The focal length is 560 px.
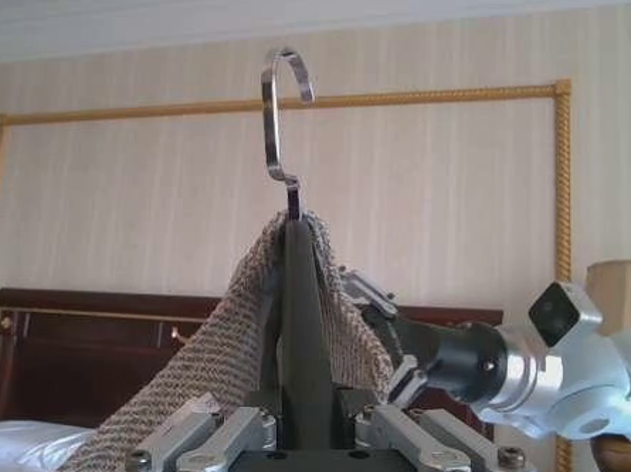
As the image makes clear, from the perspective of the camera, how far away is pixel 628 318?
4.798 ft

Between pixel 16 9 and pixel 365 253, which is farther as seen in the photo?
pixel 16 9

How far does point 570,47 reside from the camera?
80.52 inches

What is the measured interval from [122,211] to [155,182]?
0.184 metres

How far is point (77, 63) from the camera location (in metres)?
2.505

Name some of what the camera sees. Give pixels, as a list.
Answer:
- hanger (295, 267)

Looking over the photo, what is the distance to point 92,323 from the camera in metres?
2.113

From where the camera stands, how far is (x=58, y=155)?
2.406 m

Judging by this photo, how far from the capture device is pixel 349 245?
2.037 m

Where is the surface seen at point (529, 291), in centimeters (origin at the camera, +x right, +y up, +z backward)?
(69.9, -18.4, -187.2)

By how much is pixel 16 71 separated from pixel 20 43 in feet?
0.455

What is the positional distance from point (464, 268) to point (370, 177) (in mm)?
468

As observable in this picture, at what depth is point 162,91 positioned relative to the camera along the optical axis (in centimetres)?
236.6

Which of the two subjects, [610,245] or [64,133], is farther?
[64,133]

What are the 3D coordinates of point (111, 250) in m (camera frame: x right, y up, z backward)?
(-0.836, -0.058, -2.236)

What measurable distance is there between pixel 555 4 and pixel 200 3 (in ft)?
4.545

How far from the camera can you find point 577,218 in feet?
6.221
